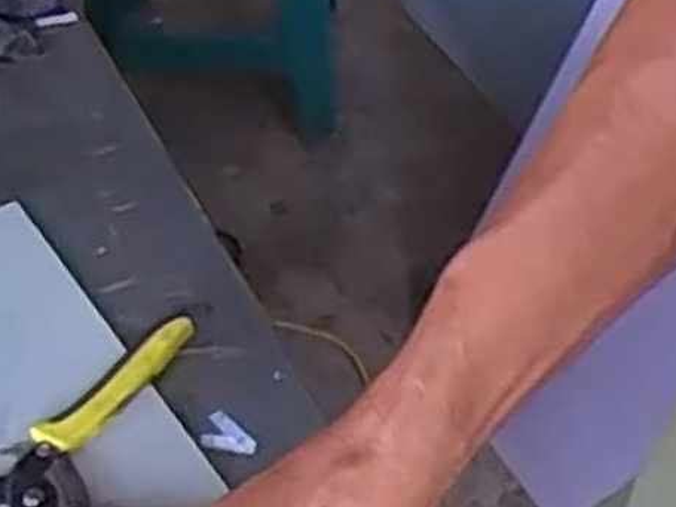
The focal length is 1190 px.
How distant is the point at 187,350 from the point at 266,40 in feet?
4.00

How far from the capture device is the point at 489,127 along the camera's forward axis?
1971 mm

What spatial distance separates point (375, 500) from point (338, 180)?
1409mm

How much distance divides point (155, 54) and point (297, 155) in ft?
0.93

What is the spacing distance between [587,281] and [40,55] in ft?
1.47

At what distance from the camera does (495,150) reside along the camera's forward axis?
192.4cm

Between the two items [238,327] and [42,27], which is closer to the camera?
[238,327]

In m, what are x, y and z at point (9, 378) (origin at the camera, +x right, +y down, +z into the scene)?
(-0.153, 0.058, 0.549)

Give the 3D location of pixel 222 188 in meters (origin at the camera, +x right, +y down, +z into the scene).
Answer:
(-0.169, -0.095, 1.713)

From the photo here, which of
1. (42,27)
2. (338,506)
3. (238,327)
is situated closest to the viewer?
(338,506)

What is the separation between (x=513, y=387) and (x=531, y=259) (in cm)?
4.1

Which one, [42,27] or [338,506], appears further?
[42,27]

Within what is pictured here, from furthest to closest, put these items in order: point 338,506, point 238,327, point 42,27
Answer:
point 42,27
point 238,327
point 338,506

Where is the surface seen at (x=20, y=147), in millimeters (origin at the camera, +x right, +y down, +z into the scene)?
(-181, -60, 663)

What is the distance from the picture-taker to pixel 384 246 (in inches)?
65.94

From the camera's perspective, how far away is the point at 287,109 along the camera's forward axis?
1.78m

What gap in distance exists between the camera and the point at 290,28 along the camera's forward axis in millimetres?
1750

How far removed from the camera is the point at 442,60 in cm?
196.9

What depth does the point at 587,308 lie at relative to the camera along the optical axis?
0.39 meters

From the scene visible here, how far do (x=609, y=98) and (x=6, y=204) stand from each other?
36.2cm

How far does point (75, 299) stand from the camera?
0.59m

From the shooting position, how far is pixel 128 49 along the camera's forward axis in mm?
1595
